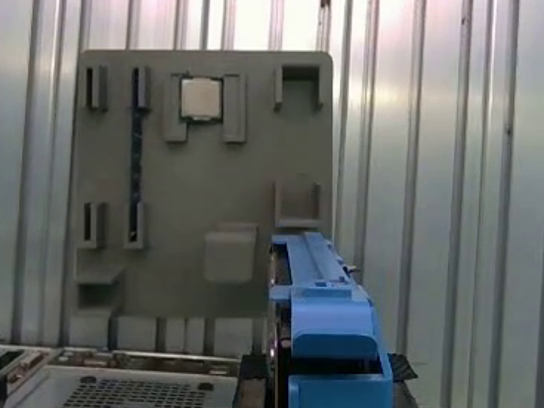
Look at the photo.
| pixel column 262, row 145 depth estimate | 478 millimeters. |
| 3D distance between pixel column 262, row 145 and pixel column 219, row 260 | 157 millimeters. |
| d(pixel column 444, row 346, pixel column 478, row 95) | 213 millimeters. |
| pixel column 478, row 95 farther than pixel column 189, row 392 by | 72 millimeters. |
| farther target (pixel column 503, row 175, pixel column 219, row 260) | Pixel column 503, row 175. |
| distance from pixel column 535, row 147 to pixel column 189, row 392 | 339 millimeters. |
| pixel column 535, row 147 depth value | 488 millimeters. |
